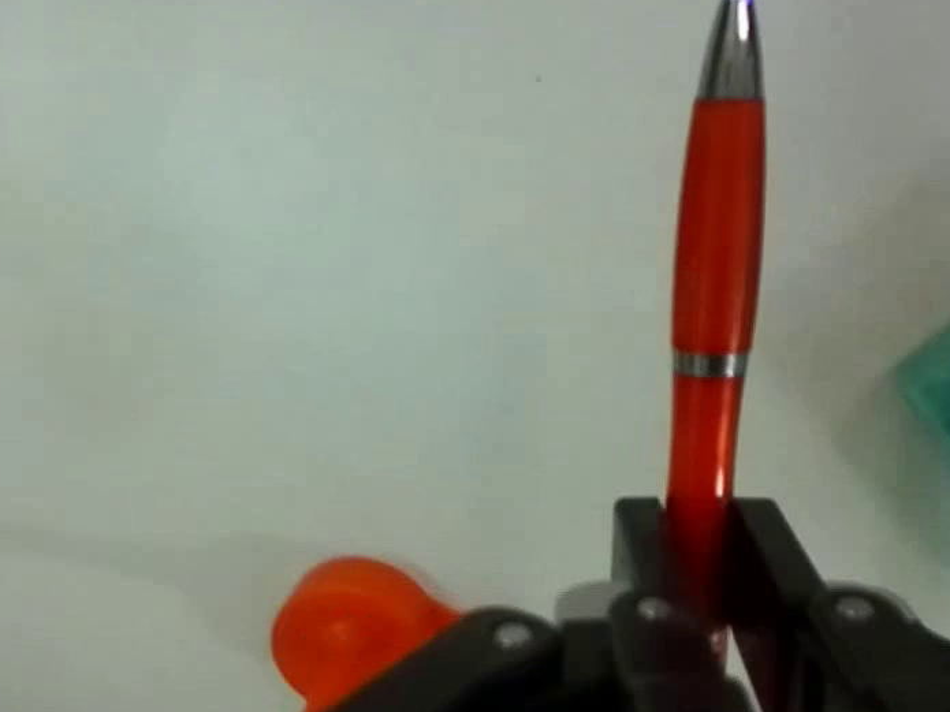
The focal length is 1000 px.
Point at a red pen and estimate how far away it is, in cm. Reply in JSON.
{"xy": [718, 234], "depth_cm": 14.2}
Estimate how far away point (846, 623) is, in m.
0.124
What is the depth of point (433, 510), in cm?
25.8
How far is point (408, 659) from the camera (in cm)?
11.7
